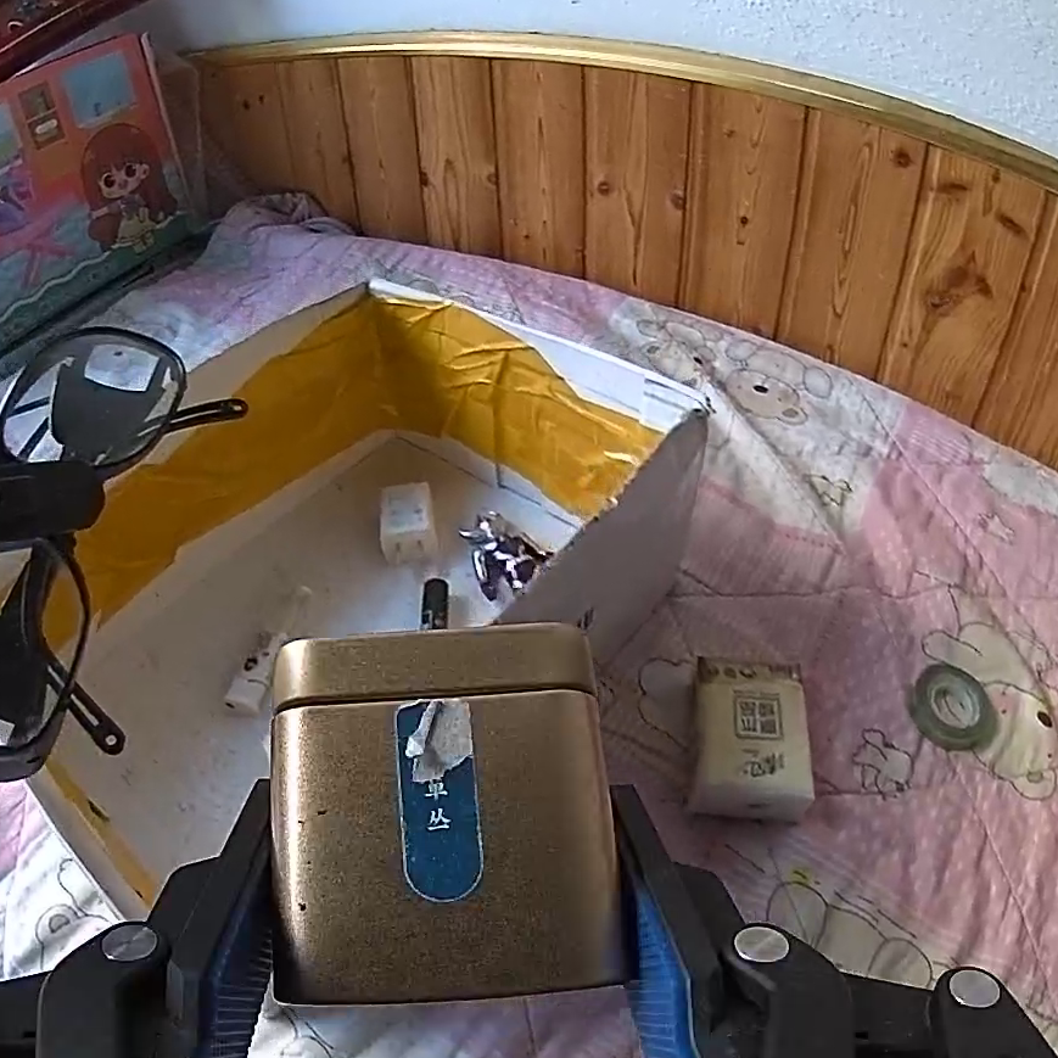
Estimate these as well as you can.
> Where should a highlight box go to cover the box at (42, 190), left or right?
Left
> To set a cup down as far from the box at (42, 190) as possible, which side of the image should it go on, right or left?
Right
